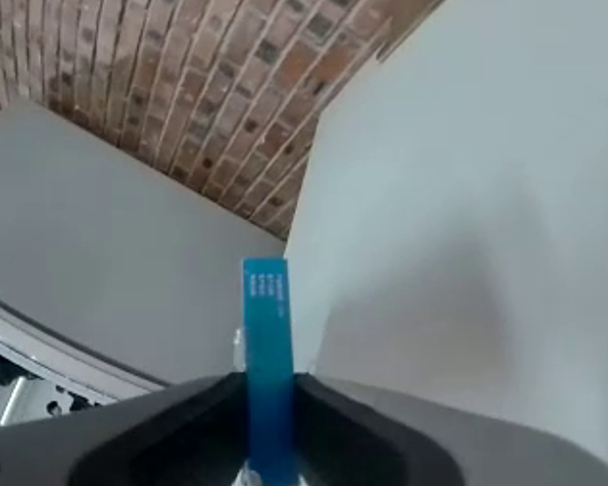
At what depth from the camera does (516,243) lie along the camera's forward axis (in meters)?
0.140

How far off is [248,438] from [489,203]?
7.18 inches

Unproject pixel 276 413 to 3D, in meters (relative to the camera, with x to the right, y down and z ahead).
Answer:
(-0.009, 0.068, 0.105)

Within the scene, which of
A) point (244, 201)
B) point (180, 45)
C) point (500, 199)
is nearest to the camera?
point (500, 199)

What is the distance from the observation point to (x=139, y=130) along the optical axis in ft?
2.323

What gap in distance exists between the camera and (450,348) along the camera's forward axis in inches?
5.73

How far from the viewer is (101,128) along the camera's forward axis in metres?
0.714

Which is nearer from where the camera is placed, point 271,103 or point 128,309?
point 128,309

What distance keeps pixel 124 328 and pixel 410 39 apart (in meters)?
0.744

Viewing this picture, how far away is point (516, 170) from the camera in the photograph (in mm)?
157

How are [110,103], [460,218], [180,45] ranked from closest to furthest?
1. [460,218]
2. [180,45]
3. [110,103]

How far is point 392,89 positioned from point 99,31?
665 millimetres

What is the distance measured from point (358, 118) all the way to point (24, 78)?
98.7cm

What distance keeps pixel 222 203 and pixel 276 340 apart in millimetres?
857

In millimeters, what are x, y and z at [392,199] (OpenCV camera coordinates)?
(80, -39, 257)

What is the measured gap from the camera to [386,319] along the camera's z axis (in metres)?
0.195

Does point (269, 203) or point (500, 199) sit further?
point (269, 203)

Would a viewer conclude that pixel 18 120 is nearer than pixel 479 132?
No

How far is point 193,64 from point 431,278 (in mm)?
641

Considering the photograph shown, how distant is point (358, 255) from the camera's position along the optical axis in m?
0.261

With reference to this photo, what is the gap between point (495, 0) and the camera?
232mm

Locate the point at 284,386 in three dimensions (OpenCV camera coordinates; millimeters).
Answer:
(-7, 57, 108)

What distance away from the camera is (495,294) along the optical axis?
13.9 centimetres
